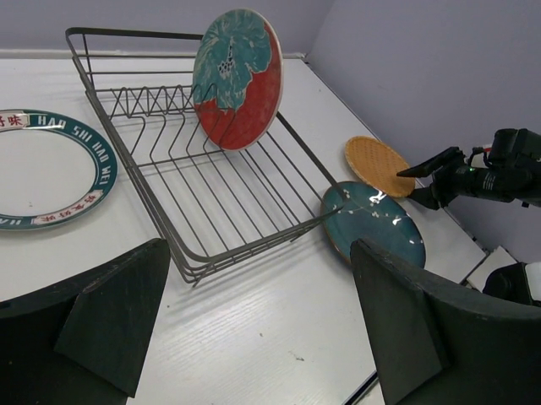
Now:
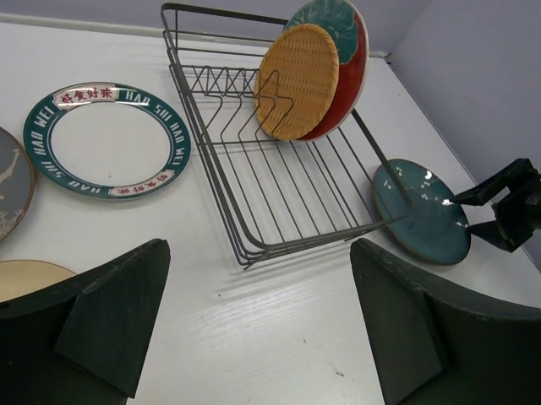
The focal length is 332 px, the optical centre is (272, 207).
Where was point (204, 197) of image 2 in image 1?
[140, 217]
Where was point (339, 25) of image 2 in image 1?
[252, 35]
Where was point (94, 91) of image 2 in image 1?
[0, 120]
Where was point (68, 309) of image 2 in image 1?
on the gripper
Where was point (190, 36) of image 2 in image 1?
[103, 59]
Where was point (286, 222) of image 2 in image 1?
[228, 231]
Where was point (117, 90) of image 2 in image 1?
[27, 116]
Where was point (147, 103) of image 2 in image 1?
[63, 126]
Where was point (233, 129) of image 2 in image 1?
[162, 148]
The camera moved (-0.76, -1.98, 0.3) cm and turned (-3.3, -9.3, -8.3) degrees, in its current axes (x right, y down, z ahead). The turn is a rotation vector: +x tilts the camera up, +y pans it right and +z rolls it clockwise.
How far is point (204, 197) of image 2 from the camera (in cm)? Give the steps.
Same point in image 1: (140, 217)
Lens distortion: small
Corrected for the turn = (140, 217) rotated by (3.3, 9.3, 8.3) degrees = (200, 183)
Disparity in y = 183 - 197 = -14 px
Pixels from centre = 183 - 207 = -24 px
Depth = (focal length * move down - pixels from centre * move ahead) / disparity = (332 * (-1.98) - (-24) * 0.3) / (-14) = (-657.36 - (-7.2)) / (-14) = -650.16 / (-14) = 46.4 cm
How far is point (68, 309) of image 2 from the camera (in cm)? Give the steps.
Same point in image 1: it moves with the camera, so can't triangulate
Estimated depth ~ 7.6 cm
